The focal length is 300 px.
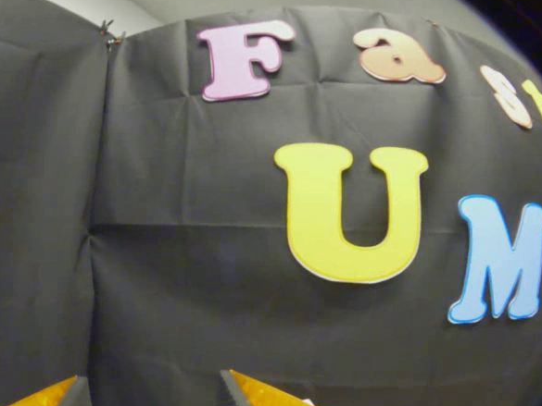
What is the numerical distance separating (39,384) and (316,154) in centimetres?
98.0

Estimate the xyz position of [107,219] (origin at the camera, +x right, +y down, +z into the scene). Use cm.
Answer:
(-46.9, 4.7, 75.5)

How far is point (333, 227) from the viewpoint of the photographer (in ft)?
2.04

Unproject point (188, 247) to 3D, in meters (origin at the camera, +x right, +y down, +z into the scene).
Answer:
(-0.198, 0.122, 0.685)

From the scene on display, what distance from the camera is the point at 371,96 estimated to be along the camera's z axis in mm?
675

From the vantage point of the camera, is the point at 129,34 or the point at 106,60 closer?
the point at 106,60

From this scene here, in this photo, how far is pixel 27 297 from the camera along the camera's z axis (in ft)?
1.64

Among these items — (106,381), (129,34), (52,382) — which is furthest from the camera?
(129,34)

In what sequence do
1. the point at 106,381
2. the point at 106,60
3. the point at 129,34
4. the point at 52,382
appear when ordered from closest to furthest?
1. the point at 52,382
2. the point at 106,381
3. the point at 106,60
4. the point at 129,34

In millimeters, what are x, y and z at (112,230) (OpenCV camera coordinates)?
(-444, 84, 743)

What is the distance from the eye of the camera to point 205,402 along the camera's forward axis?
58.4 cm

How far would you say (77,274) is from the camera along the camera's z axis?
0.68 m

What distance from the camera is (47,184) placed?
61.5 cm

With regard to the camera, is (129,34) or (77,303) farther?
(129,34)

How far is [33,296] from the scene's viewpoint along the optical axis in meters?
0.52

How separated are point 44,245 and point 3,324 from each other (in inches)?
10.46

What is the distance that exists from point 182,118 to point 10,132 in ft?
1.54

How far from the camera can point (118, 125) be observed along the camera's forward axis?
843mm

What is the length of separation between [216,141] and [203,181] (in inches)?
5.02

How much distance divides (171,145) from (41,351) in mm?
753

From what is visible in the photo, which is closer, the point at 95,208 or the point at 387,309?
the point at 387,309

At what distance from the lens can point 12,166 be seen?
505 mm

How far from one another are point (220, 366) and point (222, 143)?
2.049 feet
